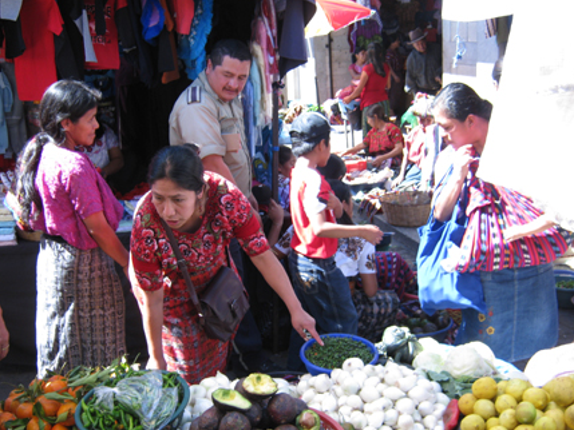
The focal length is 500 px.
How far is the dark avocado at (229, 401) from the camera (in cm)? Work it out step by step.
Edge pixels: (211, 398), (251, 402)
Real size ~ 12.5 cm
Apparent size = sqrt((251 - 211)**2 + (402 - 398)**2) = 40 px
Distance from the camera = focal length * real size / apparent size = 500 * 12.5 / 40 = 156.2 cm
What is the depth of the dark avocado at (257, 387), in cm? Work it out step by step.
Edge pixels: (241, 386), (277, 386)
Real size ~ 11.7 cm
Apparent size = 277 - 241 = 36 px
Distance from the camera = focal length * real size / apparent size = 500 * 11.7 / 36 = 162.5 cm
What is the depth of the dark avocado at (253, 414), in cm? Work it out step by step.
Edge pixels: (253, 402), (253, 427)
Real size ~ 7.7 cm
Apparent size = 427 - 402 = 25 px
Distance from the camera = focal length * real size / apparent size = 500 * 7.7 / 25 = 154.0 cm
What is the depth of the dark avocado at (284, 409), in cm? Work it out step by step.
Edge pixels: (282, 393), (282, 424)
Real size ~ 10.1 cm
Apparent size = 424 - 393 = 31 px
Distance from the camera = focal length * real size / apparent size = 500 * 10.1 / 31 = 162.9 cm
